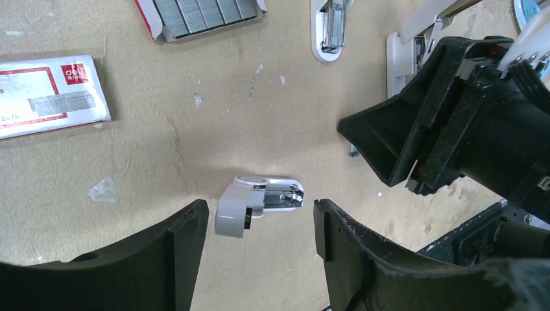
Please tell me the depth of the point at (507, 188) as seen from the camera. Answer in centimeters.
Around 15.0 cm
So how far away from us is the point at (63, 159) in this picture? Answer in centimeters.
Around 16.5 cm
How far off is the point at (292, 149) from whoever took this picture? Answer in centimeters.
Around 24.0 cm
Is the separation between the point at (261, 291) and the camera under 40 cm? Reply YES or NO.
YES
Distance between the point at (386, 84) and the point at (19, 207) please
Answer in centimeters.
Around 30.6 cm
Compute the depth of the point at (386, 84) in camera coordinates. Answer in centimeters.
Around 28.4 cm
